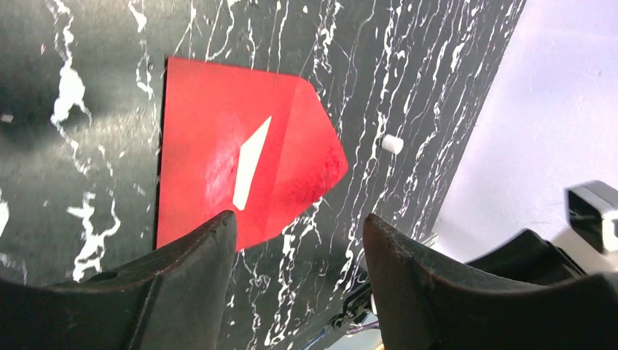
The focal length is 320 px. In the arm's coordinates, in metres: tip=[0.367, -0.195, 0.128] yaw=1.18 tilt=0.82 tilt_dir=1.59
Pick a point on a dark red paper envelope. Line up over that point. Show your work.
Dark red paper envelope: pixel (253, 162)
Going straight down, the gripper lands at: (188, 142)
Offset right in the picture ≈ 0.051 m
Offset up in the picture ≈ -0.036 m
Picture right, in the arm's axes = (cos(yaw), sin(yaw)) = (cos(1.18), sin(1.18)) = (0.381, 0.925)
Picture up, in the arm's axes = (-sin(yaw), cos(yaw)) = (-0.925, 0.381)
Move = offset right × picture right + offset up × picture up = 0.051 × (0.381, 0.925) + (-0.036) × (-0.925, 0.381) = (0.053, 0.033) m
Target = tip + move = (0.367, -0.195) + (0.053, 0.033) = (0.420, -0.162) m
Distance to move = √(0.053² + 0.033²) = 0.062 m
Lined up before moving (within 0.02 m)? 0.062 ≥ 0.02, so no
